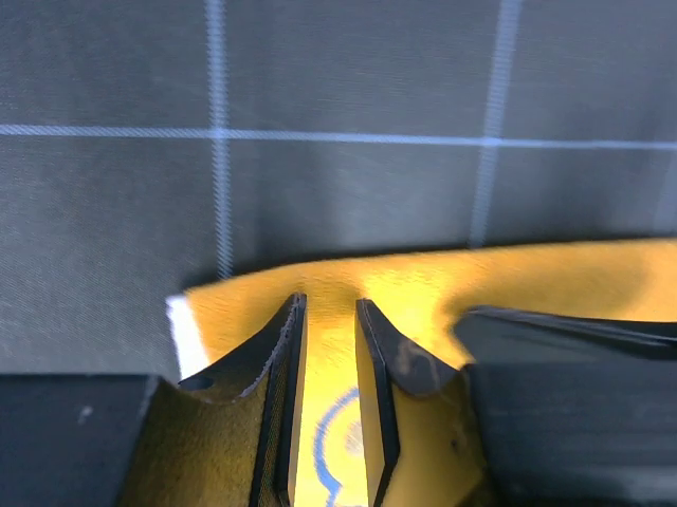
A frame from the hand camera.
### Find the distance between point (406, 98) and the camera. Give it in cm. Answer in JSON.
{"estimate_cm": 14.8}

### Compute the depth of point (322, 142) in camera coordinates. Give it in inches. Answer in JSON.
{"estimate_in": 5.7}

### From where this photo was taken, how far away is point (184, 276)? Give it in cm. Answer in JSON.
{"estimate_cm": 14.5}

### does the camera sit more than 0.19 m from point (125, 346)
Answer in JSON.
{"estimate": false}

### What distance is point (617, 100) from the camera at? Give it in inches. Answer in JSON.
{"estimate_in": 6.9}

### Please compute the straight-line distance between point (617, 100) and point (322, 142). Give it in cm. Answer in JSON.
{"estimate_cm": 13.1}

